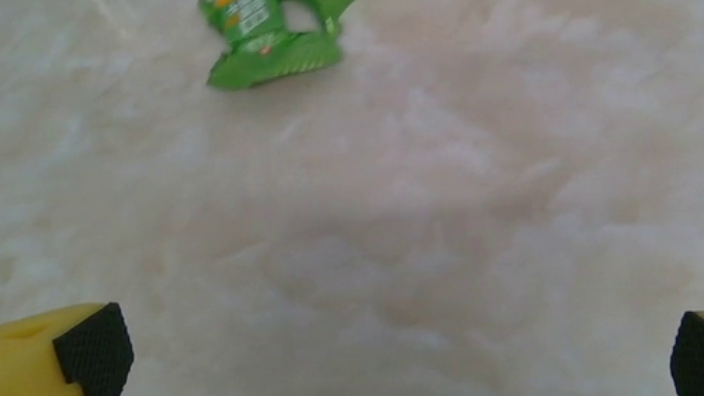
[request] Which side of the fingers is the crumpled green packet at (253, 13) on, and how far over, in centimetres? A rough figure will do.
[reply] That's 8 centimetres to the left.
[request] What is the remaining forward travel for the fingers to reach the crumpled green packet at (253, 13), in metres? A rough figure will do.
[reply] Estimated 0.22 metres.
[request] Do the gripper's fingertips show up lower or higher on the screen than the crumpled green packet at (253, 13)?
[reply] In the picture, the gripper's fingertips appear lower than the crumpled green packet at (253, 13).
